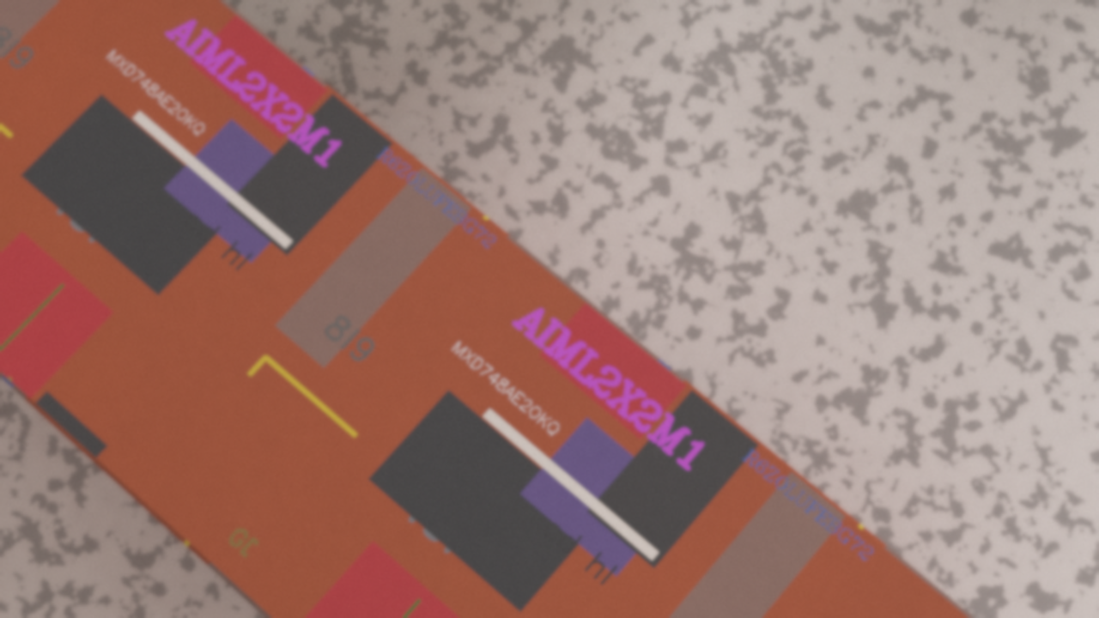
depth from camera for the point at (534, 511) Answer: about 11.1 in
How much distance separates the camera from the point at (279, 247)? Answer: about 11.6 in
what depth is the point at (233, 503) at Answer: about 11.1 in
